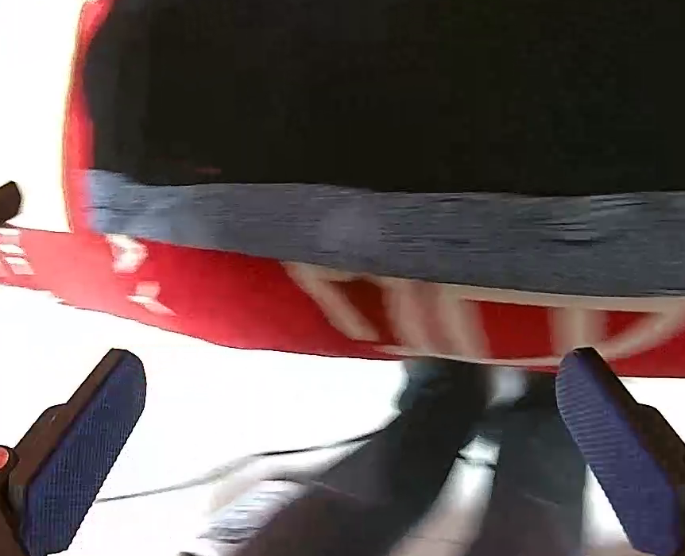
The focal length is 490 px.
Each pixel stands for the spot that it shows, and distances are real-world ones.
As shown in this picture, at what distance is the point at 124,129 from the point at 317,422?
2.304 feet

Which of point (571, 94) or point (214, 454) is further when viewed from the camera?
point (214, 454)

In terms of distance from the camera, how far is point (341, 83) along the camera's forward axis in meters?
0.217

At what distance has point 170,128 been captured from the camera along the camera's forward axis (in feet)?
0.929

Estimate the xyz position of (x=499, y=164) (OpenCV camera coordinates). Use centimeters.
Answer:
(6.4, -4.5, 19.0)

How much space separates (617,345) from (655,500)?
0.156 m

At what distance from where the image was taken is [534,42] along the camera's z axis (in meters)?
0.172

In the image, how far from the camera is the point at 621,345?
204mm

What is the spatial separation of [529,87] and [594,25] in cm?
3.9

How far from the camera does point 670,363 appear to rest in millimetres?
198

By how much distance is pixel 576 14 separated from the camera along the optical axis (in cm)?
16.1

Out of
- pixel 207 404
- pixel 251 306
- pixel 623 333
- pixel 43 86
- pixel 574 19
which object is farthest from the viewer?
pixel 207 404

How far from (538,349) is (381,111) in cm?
13.8

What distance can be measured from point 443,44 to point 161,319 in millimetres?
287

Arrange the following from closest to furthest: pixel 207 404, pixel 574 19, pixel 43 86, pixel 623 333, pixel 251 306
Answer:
pixel 574 19 < pixel 623 333 < pixel 251 306 < pixel 43 86 < pixel 207 404

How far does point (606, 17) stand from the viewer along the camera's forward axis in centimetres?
15.5

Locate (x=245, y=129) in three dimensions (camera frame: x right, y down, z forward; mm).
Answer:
(-52, -78, 249)

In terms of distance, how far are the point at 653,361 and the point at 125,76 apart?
0.372 meters

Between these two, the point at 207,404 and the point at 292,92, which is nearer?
the point at 292,92

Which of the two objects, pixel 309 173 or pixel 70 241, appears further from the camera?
pixel 70 241

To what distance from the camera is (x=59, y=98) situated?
0.364 metres

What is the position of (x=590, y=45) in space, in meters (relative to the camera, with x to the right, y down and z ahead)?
(0.099, -0.089, 0.160)

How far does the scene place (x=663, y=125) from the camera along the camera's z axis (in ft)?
0.497
